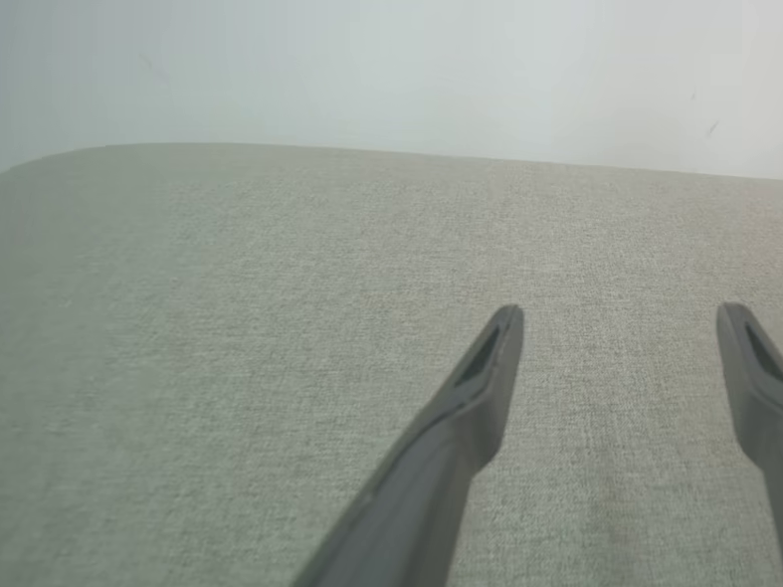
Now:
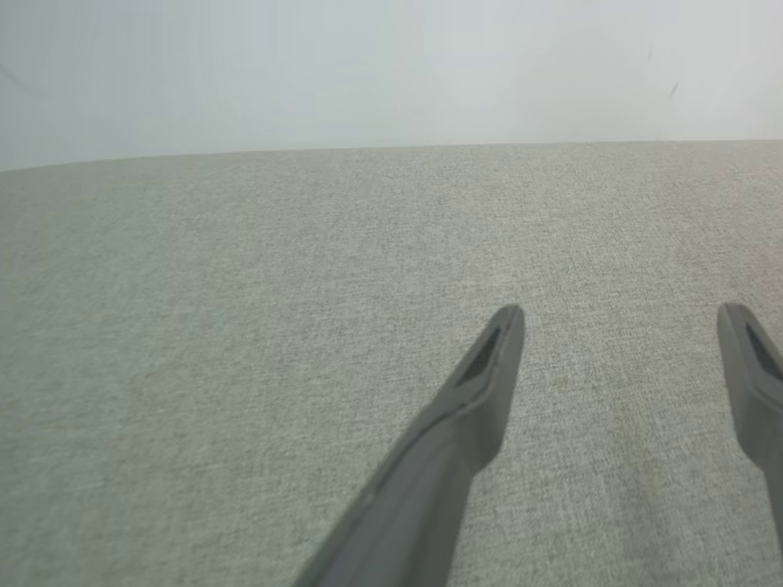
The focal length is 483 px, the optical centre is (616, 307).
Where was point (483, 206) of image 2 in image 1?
[539, 211]
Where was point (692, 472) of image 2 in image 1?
[685, 421]
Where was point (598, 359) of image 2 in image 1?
[621, 334]
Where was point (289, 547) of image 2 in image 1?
[386, 430]
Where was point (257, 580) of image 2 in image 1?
[363, 448]
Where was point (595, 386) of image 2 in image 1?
[617, 353]
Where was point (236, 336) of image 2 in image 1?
[347, 286]
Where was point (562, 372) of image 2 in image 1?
[592, 340]
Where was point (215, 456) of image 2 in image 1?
[334, 365]
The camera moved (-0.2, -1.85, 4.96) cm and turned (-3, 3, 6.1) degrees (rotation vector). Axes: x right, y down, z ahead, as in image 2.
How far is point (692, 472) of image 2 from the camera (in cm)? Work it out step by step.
Match in image 1: (685, 421)
Lens distortion: small
Corrected for the turn = (685, 421) rotated by (3, -3, -6.1) degrees = (669, 388)
Disparity in y = 388 - 472 = -84 px
Pixels from centre = 388 - 307 = 81 px
Depth = (focal length * move down - pixels from centre * move ahead) / disparity = (483 * (-1.85) - 81 * 4.96) / (-84) = (-893.55 - 401.76) / (-84) = -1295.31 / (-84) = 15.4 cm
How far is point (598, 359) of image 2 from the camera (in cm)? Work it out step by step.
Match in image 1: (621, 334)
Lens distortion: small
Corrected for the turn = (621, 334) rotated by (3, -3, -6.1) degrees = (597, 309)
Disparity in y = 309 - 359 = -50 px
Pixels from centre = 309 - 307 = 2 px
Depth = (focal length * move down - pixels from centre * move ahead) / disparity = (483 * (-1.85) - 2 * 4.96) / (-50) = (-893.55 - 9.92) / (-50) = -903.47 / (-50) = 18.1 cm
